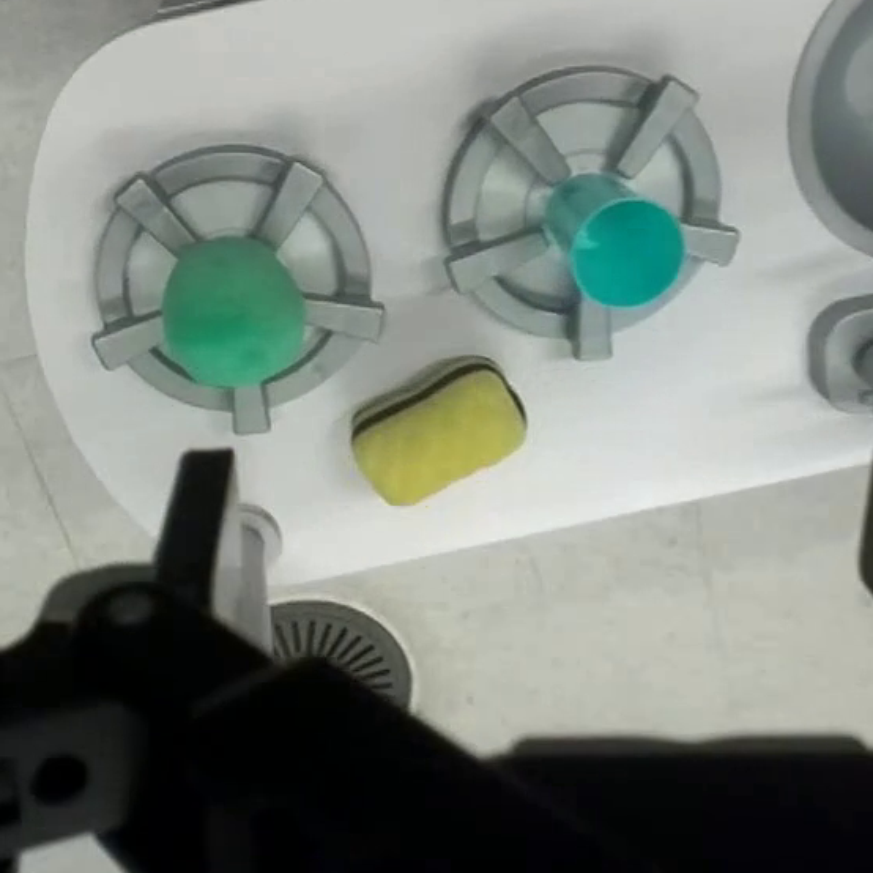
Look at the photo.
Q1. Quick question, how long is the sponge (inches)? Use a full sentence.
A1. Measured end to end, the sponge is approximately 3.3 in.

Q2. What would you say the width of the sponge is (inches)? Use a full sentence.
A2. The sponge is roughly 2.1 in across.

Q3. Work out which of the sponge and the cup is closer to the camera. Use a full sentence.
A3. Of the cup and the sponge, the one nearer the lens is the cup.

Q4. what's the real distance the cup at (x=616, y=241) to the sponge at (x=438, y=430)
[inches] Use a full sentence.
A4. The straight-line distance between the cup and the sponge is 5.4 in.

